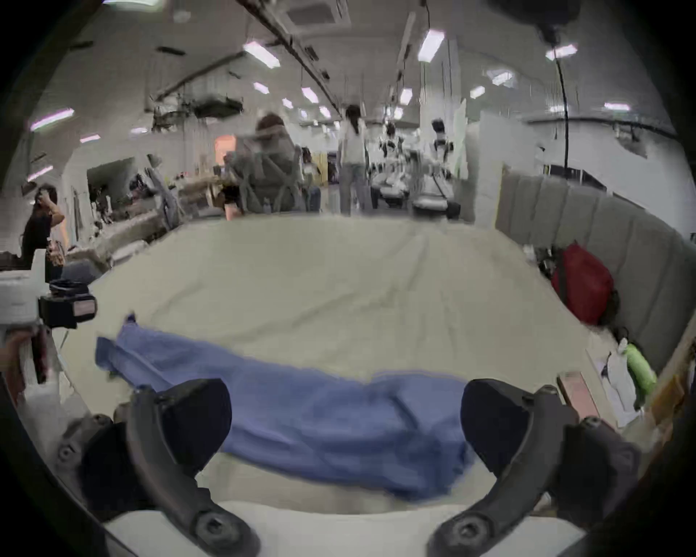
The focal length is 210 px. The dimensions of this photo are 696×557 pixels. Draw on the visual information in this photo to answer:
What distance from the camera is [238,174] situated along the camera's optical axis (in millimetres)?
1145

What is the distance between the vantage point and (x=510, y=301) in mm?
400

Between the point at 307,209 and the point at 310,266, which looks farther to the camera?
the point at 307,209

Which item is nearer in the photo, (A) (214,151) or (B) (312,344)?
(B) (312,344)

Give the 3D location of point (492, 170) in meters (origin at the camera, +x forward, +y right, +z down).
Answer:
(2.213, 2.066, -1.542)

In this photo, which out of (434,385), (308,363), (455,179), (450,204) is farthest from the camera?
(455,179)

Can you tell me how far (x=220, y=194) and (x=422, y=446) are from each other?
3051 mm

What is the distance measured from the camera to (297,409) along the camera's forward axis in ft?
0.690

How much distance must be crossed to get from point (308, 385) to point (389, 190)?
3819 millimetres

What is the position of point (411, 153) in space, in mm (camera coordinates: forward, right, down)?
(2521, 908, -1802)

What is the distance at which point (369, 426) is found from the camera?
19.5 cm

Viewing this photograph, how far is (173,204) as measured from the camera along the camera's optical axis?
49.37 inches

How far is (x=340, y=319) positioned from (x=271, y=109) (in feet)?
27.701

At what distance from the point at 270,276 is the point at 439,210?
8.963 ft

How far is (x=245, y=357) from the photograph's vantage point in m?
0.276

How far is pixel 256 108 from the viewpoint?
196.64 inches

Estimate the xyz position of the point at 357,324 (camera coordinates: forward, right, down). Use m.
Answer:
(0.357, 0.016, 0.079)

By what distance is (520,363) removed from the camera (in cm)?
25.2

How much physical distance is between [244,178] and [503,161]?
3202mm

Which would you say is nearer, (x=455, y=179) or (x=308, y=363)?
(x=308, y=363)

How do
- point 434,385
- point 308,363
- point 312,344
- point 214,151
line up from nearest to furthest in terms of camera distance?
point 434,385 → point 308,363 → point 312,344 → point 214,151

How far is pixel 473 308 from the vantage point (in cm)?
38.7

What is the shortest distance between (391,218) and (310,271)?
0.657 meters
